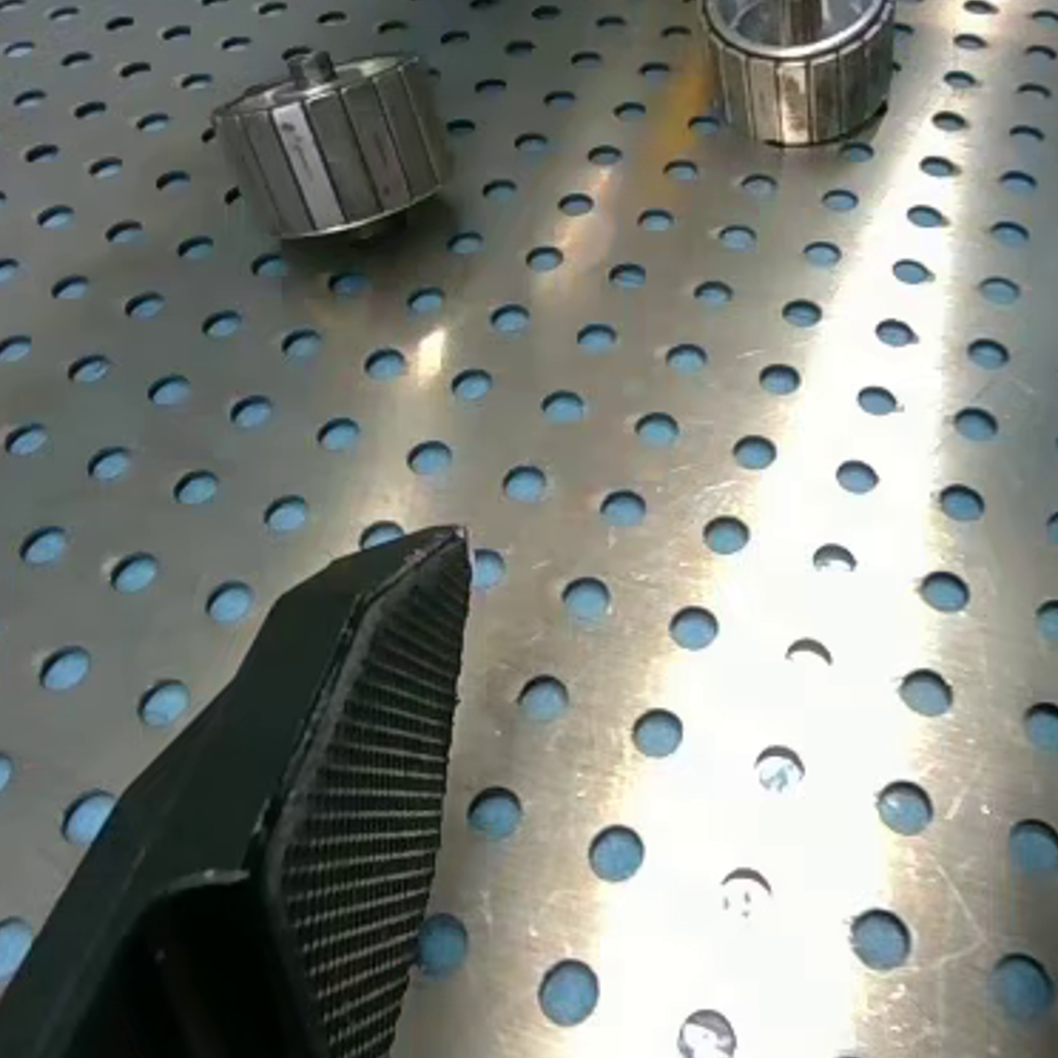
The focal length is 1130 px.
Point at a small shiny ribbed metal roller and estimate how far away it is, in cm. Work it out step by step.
Pixel: (337, 149)
Endpoints: (243, 185), (430, 102)
Size in the image = sqrt((430 - 243)**2 + (185 - 102)**2) = 205 px
True size ~ 3.5 cm
Distance = focal length * true size / size in the image = 1130 * 3.5 / 205 = 19.3 cm
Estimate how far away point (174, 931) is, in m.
0.062
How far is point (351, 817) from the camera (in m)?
0.074
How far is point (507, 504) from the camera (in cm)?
16.1
